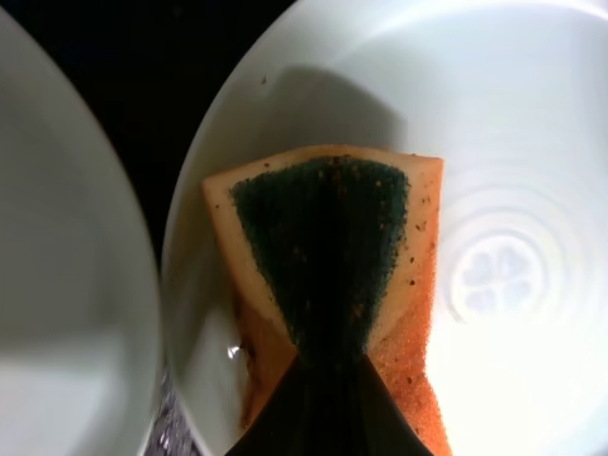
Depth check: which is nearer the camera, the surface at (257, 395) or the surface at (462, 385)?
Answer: the surface at (257, 395)
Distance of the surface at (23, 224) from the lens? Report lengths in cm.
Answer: 10.8cm
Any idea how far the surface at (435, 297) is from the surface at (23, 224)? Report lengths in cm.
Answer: 11.1cm
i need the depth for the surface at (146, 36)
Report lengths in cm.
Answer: 10.7cm
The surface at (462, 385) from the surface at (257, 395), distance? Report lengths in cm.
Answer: 6.6cm
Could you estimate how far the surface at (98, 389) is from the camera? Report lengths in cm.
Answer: 10.9cm
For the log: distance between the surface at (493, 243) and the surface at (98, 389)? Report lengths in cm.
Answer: 11.4cm
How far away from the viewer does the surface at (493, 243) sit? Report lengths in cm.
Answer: 11.5cm
